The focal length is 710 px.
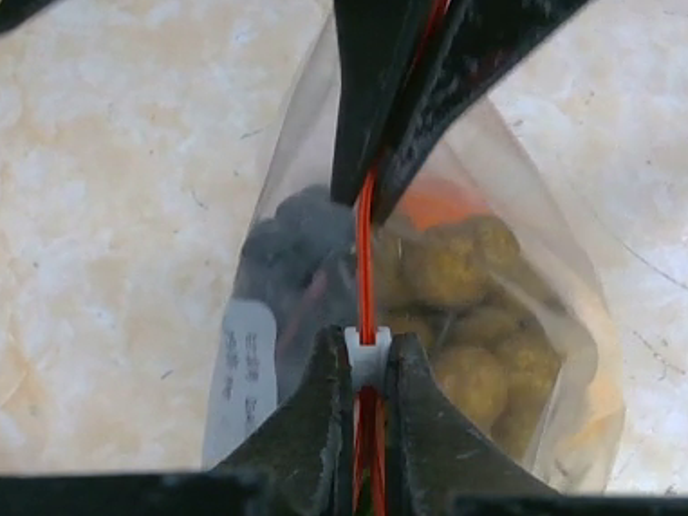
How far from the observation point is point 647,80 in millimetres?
390

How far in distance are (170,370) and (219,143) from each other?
0.138m

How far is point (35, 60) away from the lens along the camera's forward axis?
0.467 m

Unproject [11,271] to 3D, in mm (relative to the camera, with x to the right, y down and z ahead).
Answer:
(-203, 8, 437)

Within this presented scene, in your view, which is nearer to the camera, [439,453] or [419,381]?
[439,453]

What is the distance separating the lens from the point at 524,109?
400mm

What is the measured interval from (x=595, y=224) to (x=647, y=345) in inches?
2.74

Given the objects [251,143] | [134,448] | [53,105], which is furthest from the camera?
[53,105]

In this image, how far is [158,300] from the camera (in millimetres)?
415

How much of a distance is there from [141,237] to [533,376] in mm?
302

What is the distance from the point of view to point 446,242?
0.594ft

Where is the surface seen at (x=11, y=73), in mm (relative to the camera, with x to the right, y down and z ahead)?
(-218, -121, 469)

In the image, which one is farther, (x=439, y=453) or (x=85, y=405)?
(x=85, y=405)

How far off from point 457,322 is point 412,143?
6.4 cm

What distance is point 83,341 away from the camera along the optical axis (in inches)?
16.45

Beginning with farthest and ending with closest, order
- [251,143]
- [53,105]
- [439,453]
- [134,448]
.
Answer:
[53,105] > [251,143] > [134,448] > [439,453]

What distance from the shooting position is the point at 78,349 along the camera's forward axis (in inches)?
16.44

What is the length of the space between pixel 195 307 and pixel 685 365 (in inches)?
10.54

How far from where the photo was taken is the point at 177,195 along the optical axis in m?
0.427

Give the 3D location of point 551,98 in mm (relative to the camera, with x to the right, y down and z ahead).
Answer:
(119, -91, 398)

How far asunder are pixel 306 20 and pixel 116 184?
15.4 centimetres

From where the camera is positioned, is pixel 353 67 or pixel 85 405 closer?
pixel 353 67

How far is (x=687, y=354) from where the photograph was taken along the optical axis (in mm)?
355
